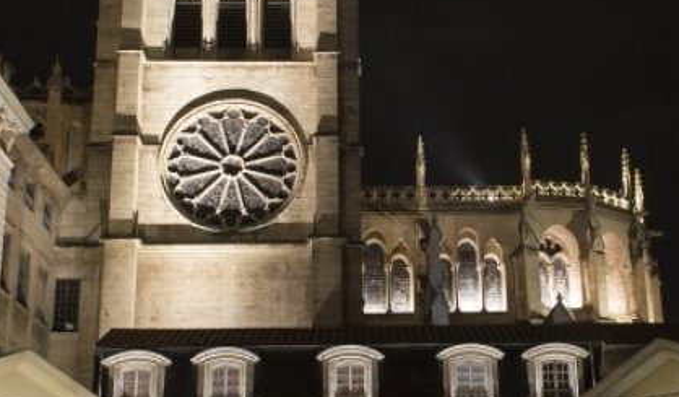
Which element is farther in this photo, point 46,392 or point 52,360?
point 52,360

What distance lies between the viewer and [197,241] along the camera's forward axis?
3893 centimetres

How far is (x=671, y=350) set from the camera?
2533 cm

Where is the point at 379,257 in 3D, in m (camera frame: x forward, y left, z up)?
(53.06, -1.90, -2.81)

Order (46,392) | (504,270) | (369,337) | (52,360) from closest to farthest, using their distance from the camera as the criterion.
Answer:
(46,392) → (369,337) → (52,360) → (504,270)

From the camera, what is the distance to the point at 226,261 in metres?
38.8

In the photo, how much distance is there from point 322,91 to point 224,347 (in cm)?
1489

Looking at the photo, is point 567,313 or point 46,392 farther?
point 567,313

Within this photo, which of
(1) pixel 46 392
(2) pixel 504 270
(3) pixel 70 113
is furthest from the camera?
(2) pixel 504 270

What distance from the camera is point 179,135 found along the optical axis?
40.7 meters

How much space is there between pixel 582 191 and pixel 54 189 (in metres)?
28.3

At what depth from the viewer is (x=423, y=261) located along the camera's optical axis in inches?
2038

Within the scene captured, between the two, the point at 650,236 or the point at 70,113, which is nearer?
the point at 70,113

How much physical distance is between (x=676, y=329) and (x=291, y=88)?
17.3m

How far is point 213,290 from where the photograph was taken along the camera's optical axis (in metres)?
38.5

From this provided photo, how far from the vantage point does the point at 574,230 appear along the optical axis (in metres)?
54.5

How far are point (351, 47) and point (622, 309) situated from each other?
842 inches

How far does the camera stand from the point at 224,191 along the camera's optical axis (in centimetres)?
4005

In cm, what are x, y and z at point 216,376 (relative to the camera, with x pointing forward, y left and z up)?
(2832, 307, -448)

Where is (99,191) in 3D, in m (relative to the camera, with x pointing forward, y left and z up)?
(39.46, 8.27, 0.23)

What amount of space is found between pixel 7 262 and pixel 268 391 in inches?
334

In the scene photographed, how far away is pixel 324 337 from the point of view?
2961 cm

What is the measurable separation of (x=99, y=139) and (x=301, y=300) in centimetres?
908
